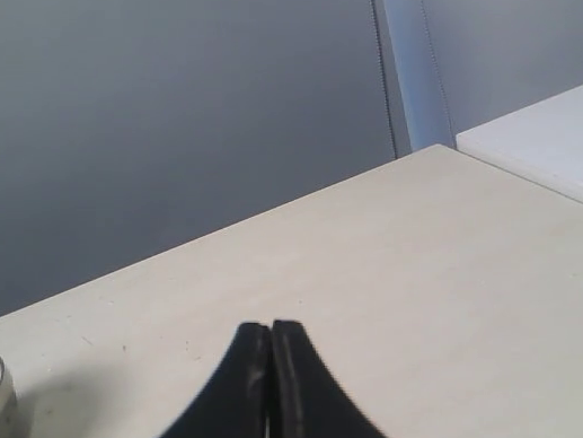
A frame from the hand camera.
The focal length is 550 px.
the spot at (309, 187) or the spot at (568, 141) farther away = spot at (309, 187)
the spot at (423, 137) camera depth (cm) = 105.5
the spot at (73, 46) depth (cm) = 82.4
less depth (the spot at (551, 410) vs the spot at (138, 34)) = spot at (551, 410)
point-to-point distance the spot at (309, 187)–the spot at (138, 34) (cm) = 39.7
the spot at (98, 66) depth (from camera) (cm) = 84.4
